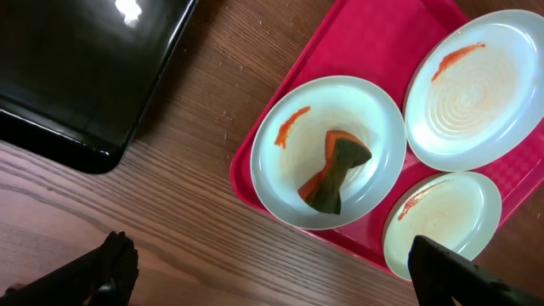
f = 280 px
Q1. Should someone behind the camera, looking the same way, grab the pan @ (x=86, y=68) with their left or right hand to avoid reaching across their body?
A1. left

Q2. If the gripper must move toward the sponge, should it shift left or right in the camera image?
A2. right

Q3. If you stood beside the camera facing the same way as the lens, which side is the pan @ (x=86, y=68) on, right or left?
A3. left

